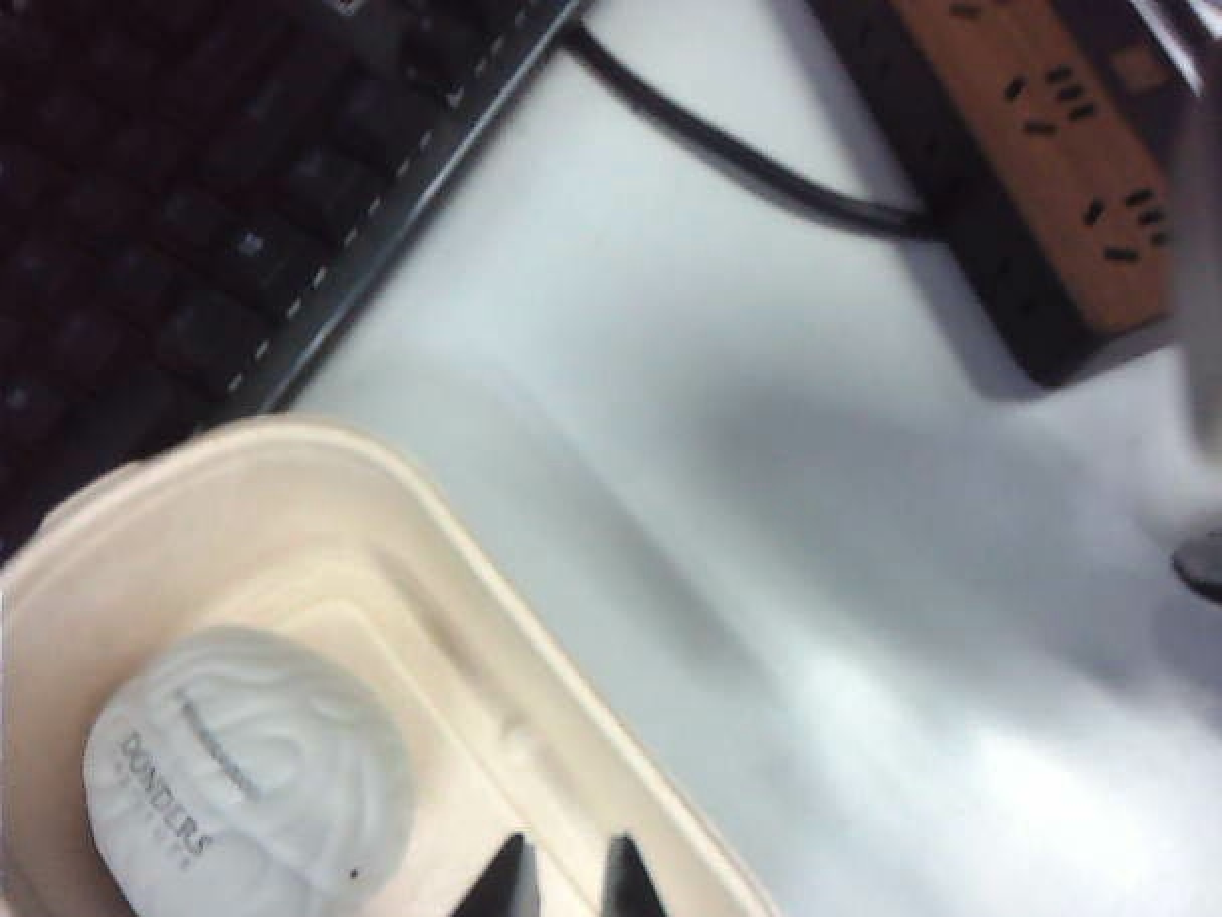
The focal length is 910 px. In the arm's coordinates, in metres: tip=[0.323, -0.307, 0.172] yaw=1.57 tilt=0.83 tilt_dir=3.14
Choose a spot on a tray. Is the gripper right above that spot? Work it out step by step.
Tray: at (664, 847)
Spot straight below the gripper: (613, 816)
Gap right in the picture: about 0.012 m
Gap up in the picture: about -0.005 m
Picture right, in the arm's axes = (cos(yaw), sin(yaw)) = (cos(1.57), sin(1.57)) = (0.001, 1.000)
Picture up, in the arm's axes = (-sin(yaw), cos(yaw)) = (-1.000, 0.001)
Move = gap right * picture right + gap up * picture up = 0.012 * (0.001, 1.000) + (-0.005) * (-1.000, 0.001) = (0.005, 0.012) m
Goal = tip + move = (0.323, -0.307) + (0.005, 0.012) = (0.328, -0.295) m
Length of the move = sqrt(0.005^2 + 0.012^2) = 0.013 m
Lined up (within 0.02 m)? 0.013 < 0.02, so yes
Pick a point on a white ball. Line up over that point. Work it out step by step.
White ball: at (246, 813)
Spot straight below the gripper: (613, 816)
Gap right in the picture: about -0.069 m
Gap up in the picture: about 0.001 m
Picture right, in the arm's axes = (cos(yaw), sin(yaw)) = (cos(1.57), sin(1.57)) = (0.001, 1.000)
Picture up, in the arm's axes = (-sin(yaw), cos(yaw)) = (-1.000, 0.001)
Move = gap right * picture right + gap up * picture up = -0.069 * (0.001, 1.000) + 0.001 * (-1.000, 0.001) = (-0.001, -0.069) m
Goal = tip + move = (0.323, -0.307) + (-0.001, -0.069) = (0.322, -0.376) m
Length of the move = sqrt((-0.001)^2 + (-0.069)^2) = 0.069 m
Lined up to begin with (within 0.02 m)? 0.069 >= 0.02, so no
